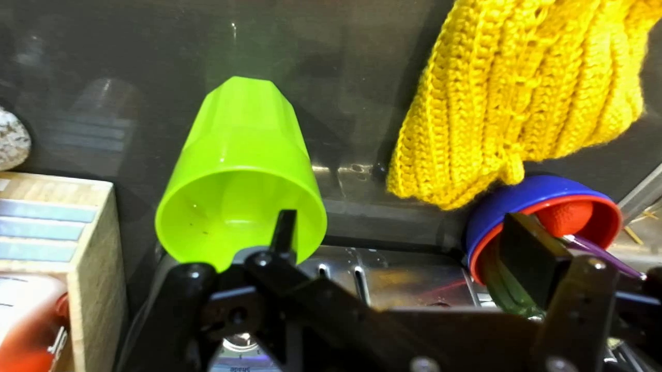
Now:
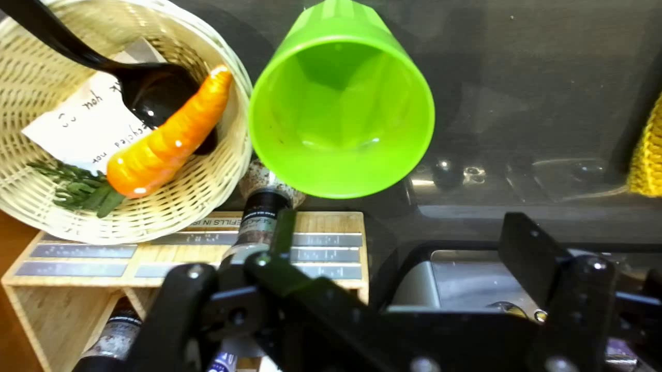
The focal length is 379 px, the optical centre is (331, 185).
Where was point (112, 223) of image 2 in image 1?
out of view
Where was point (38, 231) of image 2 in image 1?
out of view
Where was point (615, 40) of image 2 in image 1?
[371, 33]
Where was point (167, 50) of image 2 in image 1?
out of view
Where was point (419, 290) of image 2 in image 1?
hidden
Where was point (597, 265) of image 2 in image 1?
on the gripper
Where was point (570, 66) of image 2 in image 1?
[331, 52]
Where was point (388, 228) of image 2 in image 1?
[152, 205]
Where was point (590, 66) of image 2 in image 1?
[350, 56]
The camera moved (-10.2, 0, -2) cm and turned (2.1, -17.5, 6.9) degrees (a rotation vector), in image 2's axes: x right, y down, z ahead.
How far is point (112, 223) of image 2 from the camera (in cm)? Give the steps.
Match in image 1: out of view, so can't triangulate
Depth by eye ~ 32.4 cm
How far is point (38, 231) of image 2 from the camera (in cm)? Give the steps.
Match in image 1: out of view, so can't triangulate
Depth by eye ~ 34.1 cm
